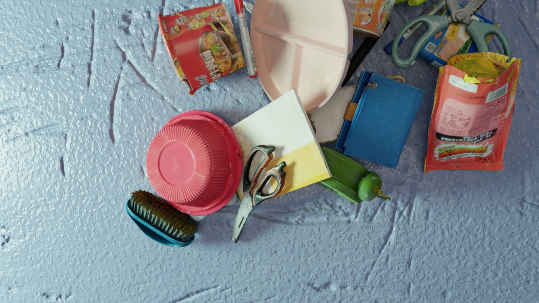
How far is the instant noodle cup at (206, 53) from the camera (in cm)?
64.5
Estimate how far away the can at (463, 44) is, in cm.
63.0
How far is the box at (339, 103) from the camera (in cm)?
65.7
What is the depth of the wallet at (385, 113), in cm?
60.5
